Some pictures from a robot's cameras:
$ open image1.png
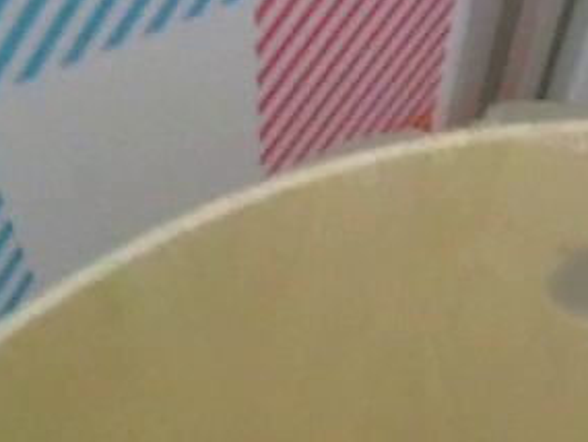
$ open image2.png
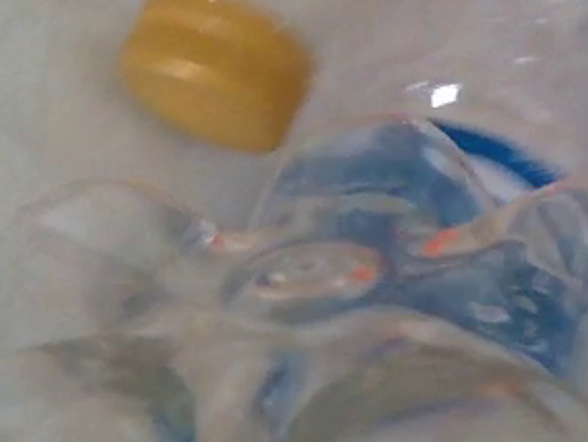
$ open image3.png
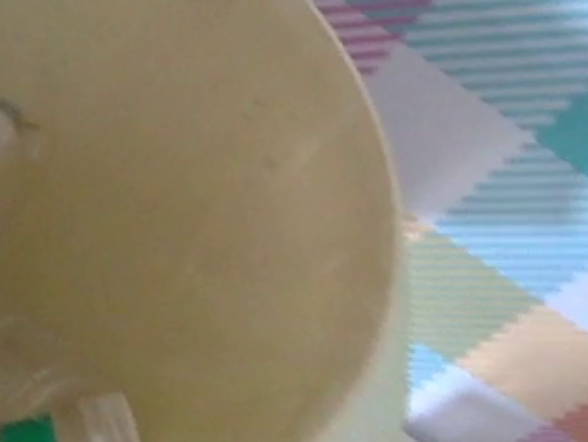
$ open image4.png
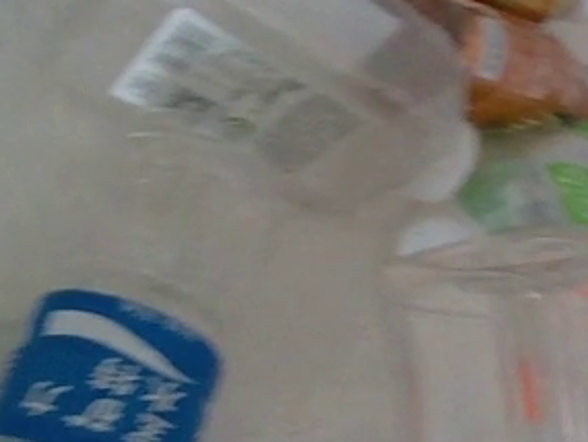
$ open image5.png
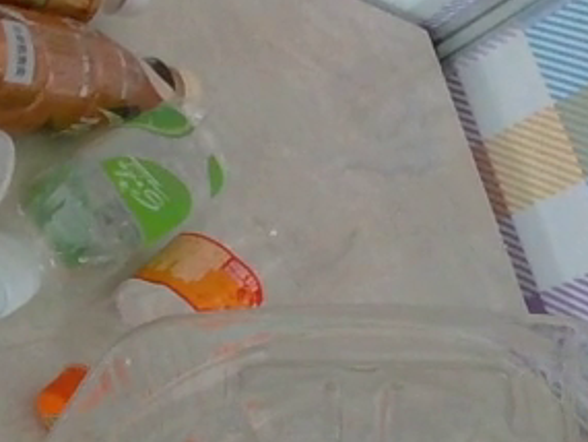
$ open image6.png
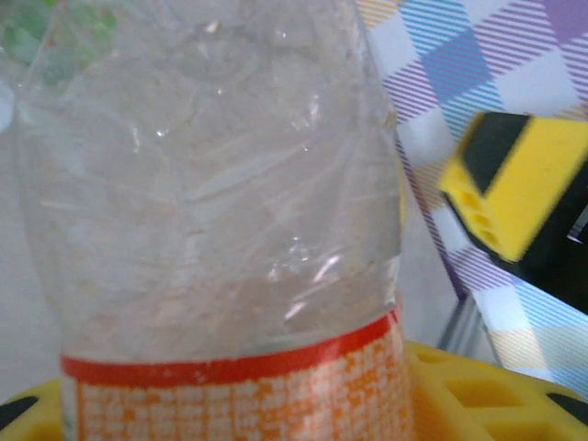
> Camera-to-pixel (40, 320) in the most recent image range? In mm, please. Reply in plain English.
Seen from the camera, pixel (40, 320) in the most recent image lies at a depth of 201 mm.
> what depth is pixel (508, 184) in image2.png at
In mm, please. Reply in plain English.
The z-distance from the camera to pixel (508, 184) in image2.png is 173 mm.
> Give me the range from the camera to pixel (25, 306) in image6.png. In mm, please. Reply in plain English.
Judging by eye, pixel (25, 306) in image6.png is 198 mm from the camera.
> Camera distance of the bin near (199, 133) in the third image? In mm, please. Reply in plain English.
The distance from the camera to the bin near (199, 133) in the third image is 327 mm.
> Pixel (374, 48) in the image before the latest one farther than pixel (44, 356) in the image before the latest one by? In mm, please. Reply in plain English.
Measured from the camera, pixel (374, 48) in the image before the latest one sits behind pixel (44, 356) in the image before the latest one by 375 mm.
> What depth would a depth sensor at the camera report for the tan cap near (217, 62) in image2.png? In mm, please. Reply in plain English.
The camera is separated from the tan cap near (217, 62) in image2.png by 159 mm.
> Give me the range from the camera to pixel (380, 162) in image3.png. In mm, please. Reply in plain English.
Pixel (380, 162) in image3.png sits 263 mm from the camera.
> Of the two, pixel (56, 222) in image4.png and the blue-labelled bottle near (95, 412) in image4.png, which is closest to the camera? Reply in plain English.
Weighing pixel (56, 222) in image4.png against the blue-labelled bottle near (95, 412) in image4.png for camera distance, the nearer is the blue-labelled bottle near (95, 412) in image4.png.
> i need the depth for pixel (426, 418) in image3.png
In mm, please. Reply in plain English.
The camera sees pixel (426, 418) in image3.png at a depth of 601 mm.
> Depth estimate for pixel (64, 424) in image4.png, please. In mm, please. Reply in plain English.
Looking through the camera, pixel (64, 424) in image4.png is about 225 mm away.
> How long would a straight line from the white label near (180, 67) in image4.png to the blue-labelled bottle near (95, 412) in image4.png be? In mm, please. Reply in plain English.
Between the white label near (180, 67) in image4.png and the blue-labelled bottle near (95, 412) in image4.png, the distance is 125 mm.
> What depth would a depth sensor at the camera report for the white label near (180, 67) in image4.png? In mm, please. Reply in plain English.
The white label near (180, 67) in image4.png sits 289 mm from the camera.
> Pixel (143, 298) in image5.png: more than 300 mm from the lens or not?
yes
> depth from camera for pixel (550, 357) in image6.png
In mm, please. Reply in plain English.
The distance from the camera to pixel (550, 357) in image6.png comes out to 650 mm.
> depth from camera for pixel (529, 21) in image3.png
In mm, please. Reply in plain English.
Pixel (529, 21) in image3.png lies at roughly 382 mm from the camera.
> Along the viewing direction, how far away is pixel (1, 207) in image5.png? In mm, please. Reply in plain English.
The scene depth at pixel (1, 207) in image5.png is 370 mm.
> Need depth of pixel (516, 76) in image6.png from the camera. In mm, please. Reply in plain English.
The photo places pixel (516, 76) in image6.png at a depth of 547 mm.
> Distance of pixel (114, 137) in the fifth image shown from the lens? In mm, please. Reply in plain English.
In camera coordinates, pixel (114, 137) in the fifth image shown has a depth of 382 mm.
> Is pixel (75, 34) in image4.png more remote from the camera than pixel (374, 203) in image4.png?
no
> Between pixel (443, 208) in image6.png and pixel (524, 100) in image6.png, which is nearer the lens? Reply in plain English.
Of pixel (524, 100) in image6.png and pixel (443, 208) in image6.png, the lower depth value goes to pixel (524, 100) in image6.png.
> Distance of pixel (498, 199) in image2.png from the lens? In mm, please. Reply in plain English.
The depth of pixel (498, 199) in image2.png is 171 mm.
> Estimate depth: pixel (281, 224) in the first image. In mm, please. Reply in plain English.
Looking through the camera, pixel (281, 224) in the first image is about 124 mm away.
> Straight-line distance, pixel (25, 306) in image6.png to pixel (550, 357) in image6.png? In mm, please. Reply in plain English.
Pixel (25, 306) in image6.png and pixel (550, 357) in image6.png sit about 796 mm from each other.
